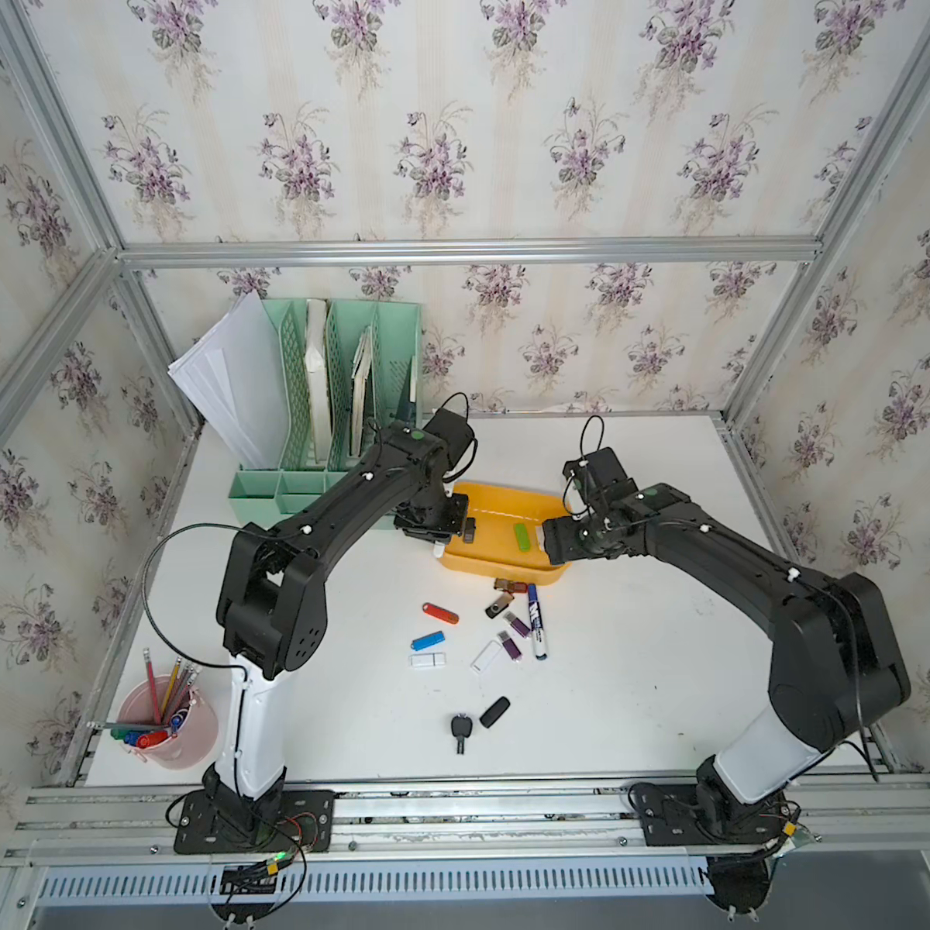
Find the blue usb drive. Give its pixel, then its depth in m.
(435, 639), 0.907 m
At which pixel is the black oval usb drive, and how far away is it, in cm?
(502, 704), 84.5 cm
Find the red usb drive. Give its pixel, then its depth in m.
(437, 611), 0.952 m
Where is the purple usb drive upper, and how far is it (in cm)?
(514, 623), 92.8 cm
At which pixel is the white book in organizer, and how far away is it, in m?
(316, 359), 0.943 m
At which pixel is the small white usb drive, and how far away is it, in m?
(417, 660), 0.884 m
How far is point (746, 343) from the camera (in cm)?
115.1
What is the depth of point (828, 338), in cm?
99.7
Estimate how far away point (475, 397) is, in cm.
124.7
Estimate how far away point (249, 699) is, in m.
0.57
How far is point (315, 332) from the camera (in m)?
0.98
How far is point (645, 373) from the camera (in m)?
1.21
